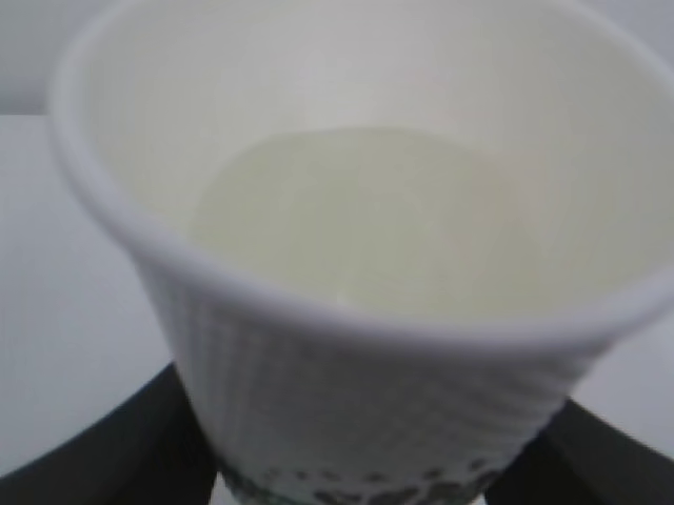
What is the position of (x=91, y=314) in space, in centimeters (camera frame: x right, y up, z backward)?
(-9.2, -2.9, -19.5)

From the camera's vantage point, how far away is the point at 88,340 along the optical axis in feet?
0.611

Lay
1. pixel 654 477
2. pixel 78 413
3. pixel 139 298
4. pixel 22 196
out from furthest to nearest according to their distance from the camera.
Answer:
pixel 22 196, pixel 139 298, pixel 78 413, pixel 654 477

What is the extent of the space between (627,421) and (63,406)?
180 mm

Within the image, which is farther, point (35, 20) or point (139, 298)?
point (35, 20)

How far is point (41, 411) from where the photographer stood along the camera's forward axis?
0.165 m

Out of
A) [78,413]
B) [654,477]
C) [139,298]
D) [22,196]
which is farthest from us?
[22,196]

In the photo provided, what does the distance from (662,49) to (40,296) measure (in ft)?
1.102

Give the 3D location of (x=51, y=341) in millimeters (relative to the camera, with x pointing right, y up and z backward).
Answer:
(-102, -38, -186)

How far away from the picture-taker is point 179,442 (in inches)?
3.30

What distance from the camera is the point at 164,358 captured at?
0.597 feet

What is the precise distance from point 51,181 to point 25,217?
0.027 meters

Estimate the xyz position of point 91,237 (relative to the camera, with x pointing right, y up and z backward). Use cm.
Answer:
(-10.7, -0.1, -22.7)

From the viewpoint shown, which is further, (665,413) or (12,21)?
(12,21)

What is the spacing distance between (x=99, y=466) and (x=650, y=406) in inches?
6.69

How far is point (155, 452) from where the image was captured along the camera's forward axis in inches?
2.96

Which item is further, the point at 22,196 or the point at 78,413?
the point at 22,196

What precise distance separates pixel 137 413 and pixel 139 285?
0.439ft

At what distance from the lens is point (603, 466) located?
0.069 metres

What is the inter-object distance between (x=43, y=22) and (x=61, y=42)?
13 millimetres

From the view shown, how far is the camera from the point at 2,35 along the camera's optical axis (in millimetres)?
285

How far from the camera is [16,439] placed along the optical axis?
15.8 cm

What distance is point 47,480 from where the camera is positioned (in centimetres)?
6.5
